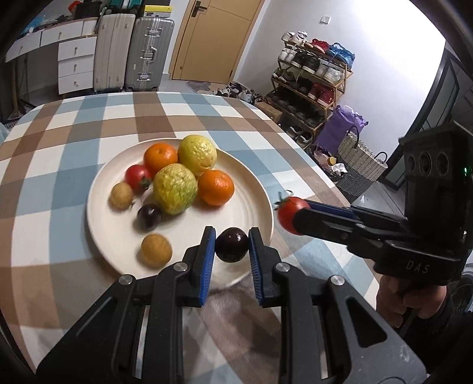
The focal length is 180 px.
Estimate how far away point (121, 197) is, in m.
0.16
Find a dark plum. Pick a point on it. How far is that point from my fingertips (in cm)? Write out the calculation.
Where the fingertips would meet: at (231, 232), depth ≈ 13.1 cm
Dark plum: at (231, 244), depth ≈ 11.6 cm
Forward = object depth - fingertip depth = 11.6 - 13.1 = -1.5 cm
Right of the fingertips ≈ 0.0 cm
Down from the fingertips ≈ 0.5 cm
Distance = √(forward² + right² + down²) = √((-1.5)² + 0.0² + 0.5²) = 1.6 cm
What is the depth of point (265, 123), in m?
0.47
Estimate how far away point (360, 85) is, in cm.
112.9
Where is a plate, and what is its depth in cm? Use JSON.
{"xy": [254, 194], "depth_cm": 23.1}
